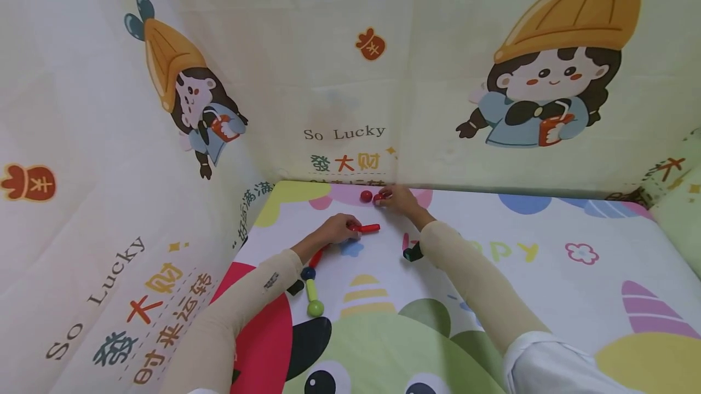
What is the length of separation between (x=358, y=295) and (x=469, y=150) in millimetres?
478

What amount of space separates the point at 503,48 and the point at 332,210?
547mm

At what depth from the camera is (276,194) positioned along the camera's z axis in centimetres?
76.4

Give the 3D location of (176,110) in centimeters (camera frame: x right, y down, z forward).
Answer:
(-35.0, -19.2, 50.8)

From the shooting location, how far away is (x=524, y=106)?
0.543 metres

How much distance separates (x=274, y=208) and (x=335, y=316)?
36.7cm

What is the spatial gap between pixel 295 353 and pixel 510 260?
0.505 m

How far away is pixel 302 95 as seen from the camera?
0.584 metres

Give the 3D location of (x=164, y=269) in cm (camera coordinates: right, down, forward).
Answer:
(-39.6, 17.3, 53.5)

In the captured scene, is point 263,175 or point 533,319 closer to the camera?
point 533,319

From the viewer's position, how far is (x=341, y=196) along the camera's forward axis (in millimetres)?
740

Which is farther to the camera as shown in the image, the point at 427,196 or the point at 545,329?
the point at 427,196

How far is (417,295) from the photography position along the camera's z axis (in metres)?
0.533

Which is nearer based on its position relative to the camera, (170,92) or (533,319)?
(533,319)

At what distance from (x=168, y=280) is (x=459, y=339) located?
609mm

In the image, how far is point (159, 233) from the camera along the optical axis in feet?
1.694

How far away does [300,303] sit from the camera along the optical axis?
21.33 inches

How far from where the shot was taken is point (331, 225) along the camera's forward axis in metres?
0.568

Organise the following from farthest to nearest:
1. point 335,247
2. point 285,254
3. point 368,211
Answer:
point 368,211 > point 335,247 > point 285,254

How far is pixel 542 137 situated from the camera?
586mm

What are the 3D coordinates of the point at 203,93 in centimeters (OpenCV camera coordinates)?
(-36.4, -28.1, 62.1)

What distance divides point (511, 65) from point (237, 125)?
2.201 feet

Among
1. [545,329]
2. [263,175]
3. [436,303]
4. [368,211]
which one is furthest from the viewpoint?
[263,175]
